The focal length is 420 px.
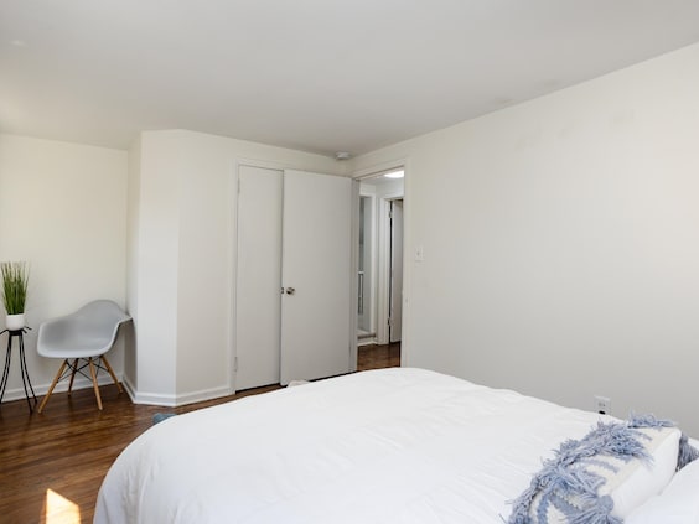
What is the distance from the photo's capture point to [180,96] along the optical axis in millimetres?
2573

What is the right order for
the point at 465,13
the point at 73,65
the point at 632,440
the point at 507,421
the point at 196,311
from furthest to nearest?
the point at 196,311 > the point at 73,65 > the point at 465,13 > the point at 507,421 > the point at 632,440

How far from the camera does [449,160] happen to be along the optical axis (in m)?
3.18

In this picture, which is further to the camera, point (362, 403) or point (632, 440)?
point (362, 403)

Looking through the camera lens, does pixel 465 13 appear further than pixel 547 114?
No

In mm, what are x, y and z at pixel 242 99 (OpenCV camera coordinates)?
(-691, -1042, 2652)

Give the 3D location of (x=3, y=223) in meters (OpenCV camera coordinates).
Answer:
(-2.88, -0.32, 3.37)

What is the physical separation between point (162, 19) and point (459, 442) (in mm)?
1985

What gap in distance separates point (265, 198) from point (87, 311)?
1882 millimetres

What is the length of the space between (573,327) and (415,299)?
1.24 metres

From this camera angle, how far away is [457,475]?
1.07 meters

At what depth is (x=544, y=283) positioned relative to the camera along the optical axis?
8.51ft

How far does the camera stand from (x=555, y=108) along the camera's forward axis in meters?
2.54

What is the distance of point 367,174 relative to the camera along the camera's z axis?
4059 millimetres

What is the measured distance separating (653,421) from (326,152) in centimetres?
338

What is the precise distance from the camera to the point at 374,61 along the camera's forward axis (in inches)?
84.3

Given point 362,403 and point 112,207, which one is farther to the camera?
point 112,207

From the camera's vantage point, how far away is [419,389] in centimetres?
176

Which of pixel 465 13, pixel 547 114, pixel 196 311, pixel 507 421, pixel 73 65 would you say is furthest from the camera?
pixel 196 311

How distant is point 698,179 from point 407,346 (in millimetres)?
2183

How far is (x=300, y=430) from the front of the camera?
131cm

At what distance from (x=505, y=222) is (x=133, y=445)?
8.01ft

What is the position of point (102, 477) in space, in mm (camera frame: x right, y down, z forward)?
(-1349, 1175, 2225)
